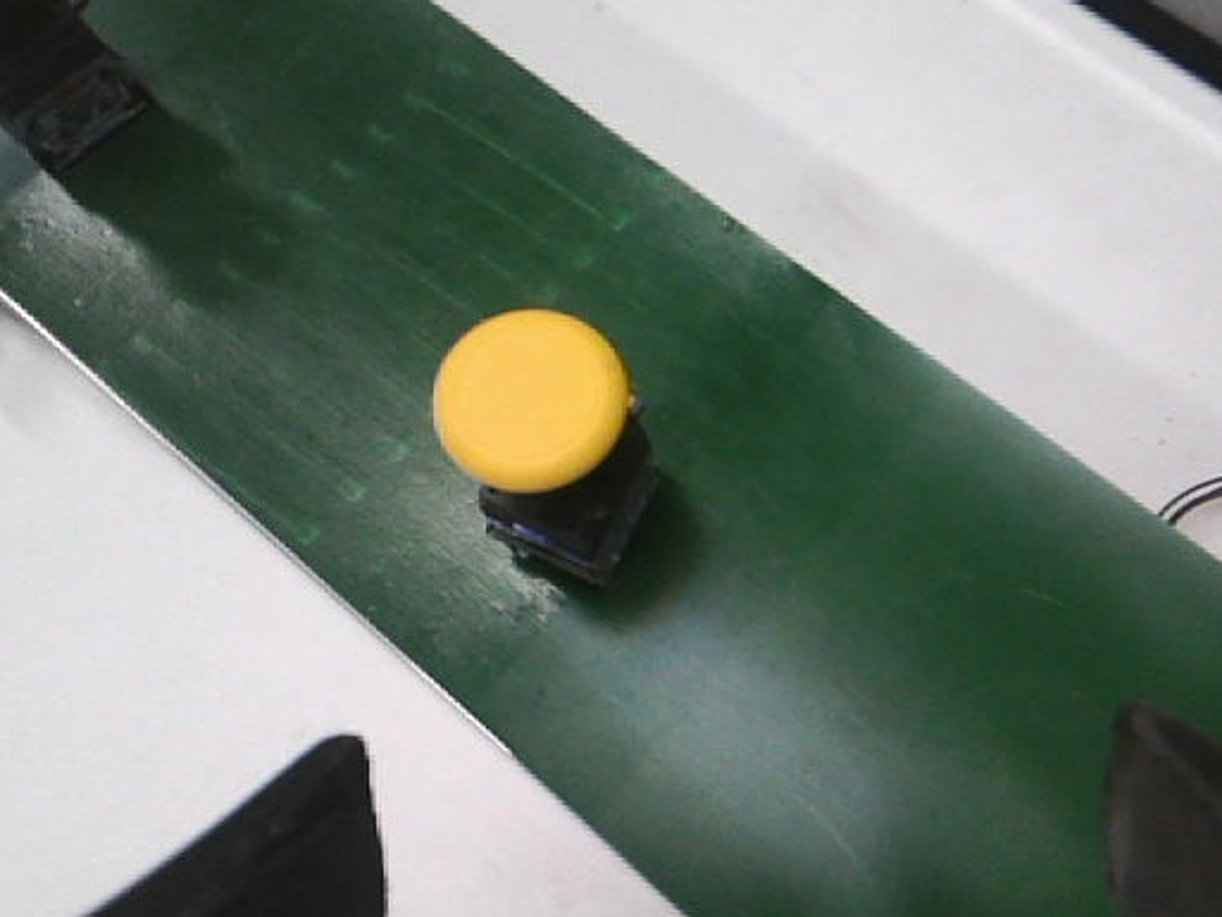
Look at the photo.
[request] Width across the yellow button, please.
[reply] 38 millimeters
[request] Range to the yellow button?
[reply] 226 millimeters
